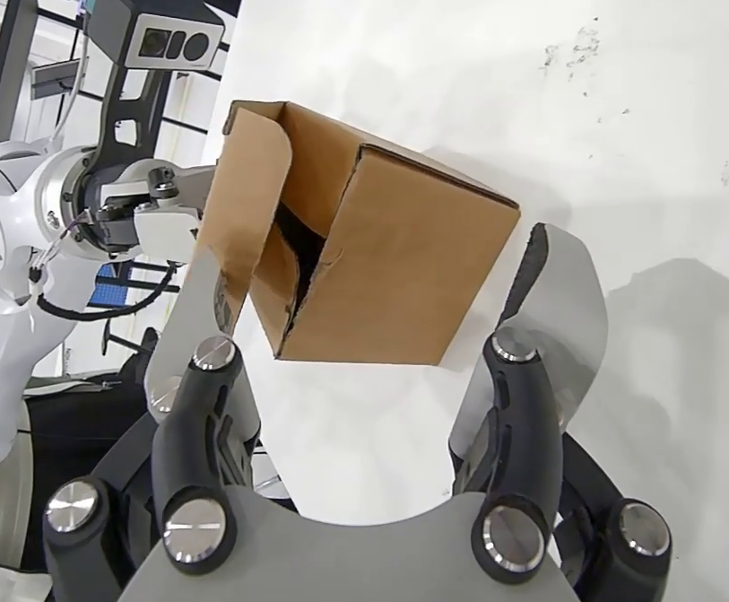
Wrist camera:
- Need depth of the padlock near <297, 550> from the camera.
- This image doesn't seem to have a padlock in it.
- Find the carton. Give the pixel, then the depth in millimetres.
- <394, 255>, 152 millimetres
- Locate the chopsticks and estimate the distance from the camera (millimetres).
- The camera can't see the chopsticks from here.
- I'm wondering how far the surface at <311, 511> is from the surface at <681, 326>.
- Around 235 millimetres, point to point.
